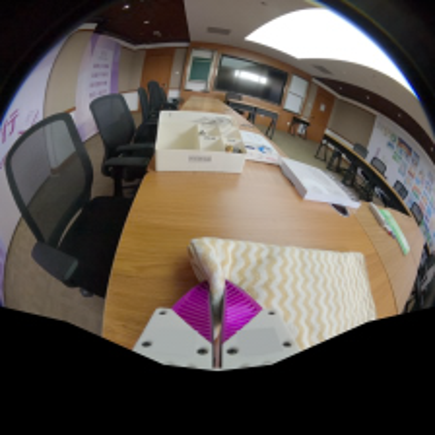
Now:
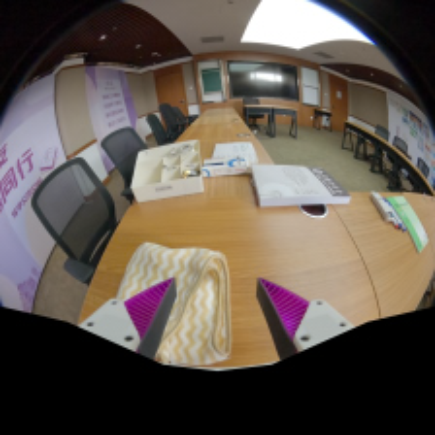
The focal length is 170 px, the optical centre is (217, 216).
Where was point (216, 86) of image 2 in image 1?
[202, 76]
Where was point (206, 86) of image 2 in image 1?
[193, 74]
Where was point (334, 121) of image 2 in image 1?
[311, 131]
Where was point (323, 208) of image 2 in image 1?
[345, 209]
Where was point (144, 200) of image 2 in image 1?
[167, 170]
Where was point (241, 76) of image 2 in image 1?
[229, 71]
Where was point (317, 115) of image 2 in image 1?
[295, 122]
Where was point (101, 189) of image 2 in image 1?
[82, 154]
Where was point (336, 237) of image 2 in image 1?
[360, 235]
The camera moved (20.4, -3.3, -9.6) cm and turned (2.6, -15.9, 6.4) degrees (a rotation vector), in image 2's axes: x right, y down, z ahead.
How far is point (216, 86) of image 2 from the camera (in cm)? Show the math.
In image 1: (202, 76)
Lens distortion: too large to triangulate
Estimated depth ≈ 401.8 cm
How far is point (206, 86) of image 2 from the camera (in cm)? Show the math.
In image 1: (193, 74)
Lens distortion: too large to triangulate
Estimated depth ≈ 401.7 cm
